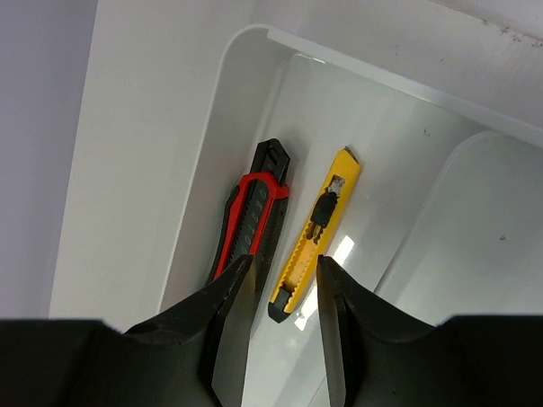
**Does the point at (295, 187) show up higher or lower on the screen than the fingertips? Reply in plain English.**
In the picture, the point at (295, 187) appears higher than the fingertips.

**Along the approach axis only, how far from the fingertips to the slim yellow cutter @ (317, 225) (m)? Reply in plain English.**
The forward offset of the slim yellow cutter @ (317, 225) from the gripper's fingertips along the gripper's pointing direction is 0.031 meters.

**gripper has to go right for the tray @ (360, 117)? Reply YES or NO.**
YES.

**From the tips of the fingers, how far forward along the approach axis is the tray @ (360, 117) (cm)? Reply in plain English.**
Depth-wise, along the approach, the tray @ (360, 117) lies in front of the fingers by 5.9 centimeters.

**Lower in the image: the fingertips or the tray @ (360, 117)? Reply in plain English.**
In the image, the fingertips appear lower than the tray @ (360, 117).

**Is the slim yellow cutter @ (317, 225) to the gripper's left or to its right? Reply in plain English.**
Measured against the claw, the slim yellow cutter @ (317, 225) lies right.

